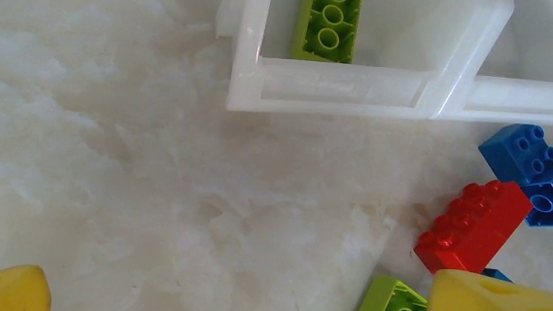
Operator: To look directly at the blue lego near (540, 193), should a person sharing the camera's viewpoint turn left or right?
Options: left | right
Robot: right
Operator: If something struck the blue lego near (540, 193) on its left as seen in the photo, would the blue lego near (540, 193) move toward the middle or the edge of the frame?
Options: the edge | the middle
Robot: the edge
